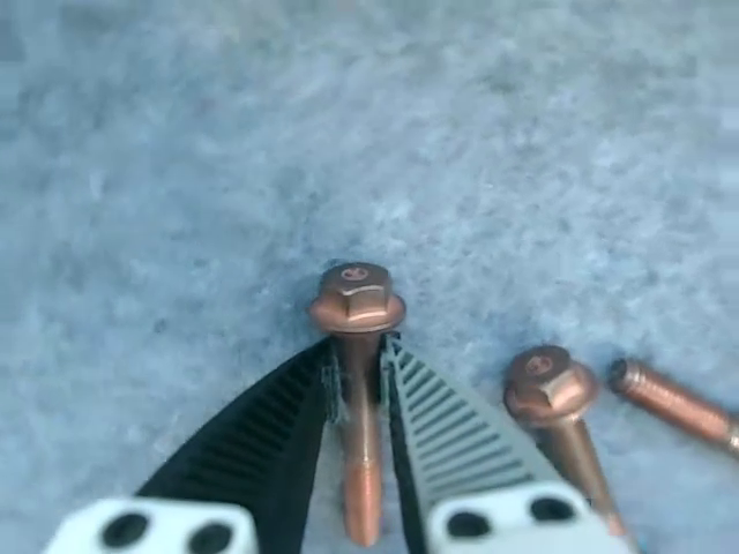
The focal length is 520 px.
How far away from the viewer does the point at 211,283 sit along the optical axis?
0.391 ft

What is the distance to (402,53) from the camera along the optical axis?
0.105 meters

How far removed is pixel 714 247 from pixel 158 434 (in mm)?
138

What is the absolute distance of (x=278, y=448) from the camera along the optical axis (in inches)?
3.60

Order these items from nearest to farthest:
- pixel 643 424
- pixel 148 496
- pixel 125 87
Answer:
pixel 148 496, pixel 125 87, pixel 643 424

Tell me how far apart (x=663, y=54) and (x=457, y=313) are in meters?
0.068

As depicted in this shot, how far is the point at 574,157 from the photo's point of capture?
0.364ft

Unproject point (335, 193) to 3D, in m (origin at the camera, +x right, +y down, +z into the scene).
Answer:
(-0.008, -0.018, 0.113)

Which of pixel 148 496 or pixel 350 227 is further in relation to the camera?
pixel 350 227

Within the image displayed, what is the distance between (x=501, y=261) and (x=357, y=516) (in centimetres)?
7.3

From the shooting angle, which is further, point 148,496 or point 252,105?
point 252,105

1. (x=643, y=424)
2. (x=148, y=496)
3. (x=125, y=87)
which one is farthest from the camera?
(x=643, y=424)

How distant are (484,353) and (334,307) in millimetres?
40

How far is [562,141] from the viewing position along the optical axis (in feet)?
0.361

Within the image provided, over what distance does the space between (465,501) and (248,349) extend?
0.219ft

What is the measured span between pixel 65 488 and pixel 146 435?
2.8cm

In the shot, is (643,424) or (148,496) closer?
(148,496)

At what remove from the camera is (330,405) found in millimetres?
120

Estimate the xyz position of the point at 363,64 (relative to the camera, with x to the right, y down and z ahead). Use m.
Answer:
(-0.001, -0.043, 0.106)

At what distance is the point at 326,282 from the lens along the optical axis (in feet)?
0.363

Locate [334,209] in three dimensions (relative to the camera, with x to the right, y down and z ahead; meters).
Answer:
(-0.008, -0.015, 0.114)

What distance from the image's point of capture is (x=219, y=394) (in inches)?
5.01

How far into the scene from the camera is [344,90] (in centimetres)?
10.7
